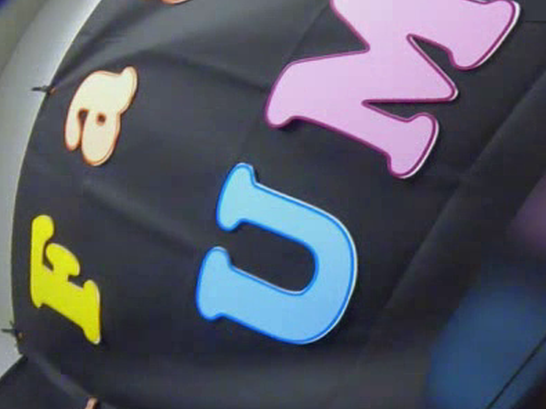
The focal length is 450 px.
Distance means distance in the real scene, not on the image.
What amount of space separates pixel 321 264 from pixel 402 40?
0.438 meters

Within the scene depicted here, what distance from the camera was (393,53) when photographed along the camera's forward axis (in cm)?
65.8

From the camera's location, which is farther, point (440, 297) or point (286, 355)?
point (286, 355)

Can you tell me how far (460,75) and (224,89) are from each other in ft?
1.322

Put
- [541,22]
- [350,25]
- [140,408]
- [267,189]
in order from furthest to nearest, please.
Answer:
1. [140,408]
2. [267,189]
3. [350,25]
4. [541,22]

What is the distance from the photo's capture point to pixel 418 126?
65.8cm

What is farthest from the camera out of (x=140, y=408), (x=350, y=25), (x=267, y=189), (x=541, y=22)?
(x=140, y=408)

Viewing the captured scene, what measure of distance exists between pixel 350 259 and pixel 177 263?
0.378 m

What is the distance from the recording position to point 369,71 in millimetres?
680

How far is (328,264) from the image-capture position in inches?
30.33

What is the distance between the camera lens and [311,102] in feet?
2.406

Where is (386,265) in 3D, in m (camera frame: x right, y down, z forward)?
(0.188, 0.117, 0.721)

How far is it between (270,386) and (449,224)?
0.523 meters

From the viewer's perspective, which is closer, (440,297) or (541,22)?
(541,22)

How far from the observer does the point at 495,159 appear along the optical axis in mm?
609

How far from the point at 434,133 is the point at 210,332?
0.620 metres

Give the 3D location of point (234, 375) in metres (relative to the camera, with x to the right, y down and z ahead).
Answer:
(-0.104, 0.392, 0.916)

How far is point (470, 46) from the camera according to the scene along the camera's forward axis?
1.971 feet

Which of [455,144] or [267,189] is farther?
[267,189]

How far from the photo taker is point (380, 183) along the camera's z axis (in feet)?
2.300

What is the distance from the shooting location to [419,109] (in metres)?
0.653

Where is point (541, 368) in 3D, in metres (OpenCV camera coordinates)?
(0.098, 0.070, 0.136)

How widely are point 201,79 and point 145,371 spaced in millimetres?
742
